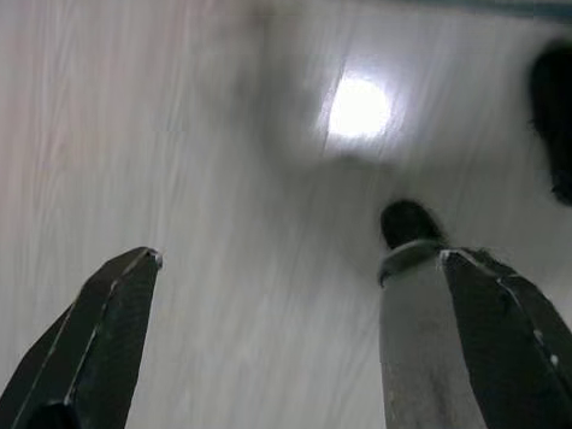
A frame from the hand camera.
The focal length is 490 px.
(1) Let me check the distance from point column 119, row 16 to the pale wood-grain floor at column 96, row 141. [centimetres] Leave out the unit.
Solution: 15.7
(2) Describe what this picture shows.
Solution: A blurry view down past dark gripper jaws at a pale wood-grain floor with a bright glare spot, a grey shape with a dark rounded tip, and another dark shape at the right edge.
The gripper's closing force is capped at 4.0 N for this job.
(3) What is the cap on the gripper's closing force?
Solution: 4.0 N
(4) How far is point column 119, row 16 from me, looking through this camera, in centimetres? Leave out the unit.
Solution: 57.4
(5) What's the spatial distance between point column 543, row 157 and point column 117, row 72, in centimetres? Leave out the unit.
Solution: 50.4
(6) is the camera less than 100 cm away from the pale wood-grain floor at column 96, row 141
Solution: Yes
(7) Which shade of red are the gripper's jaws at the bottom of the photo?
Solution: They're black, not red.
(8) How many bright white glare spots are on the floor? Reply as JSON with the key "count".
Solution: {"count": 1}
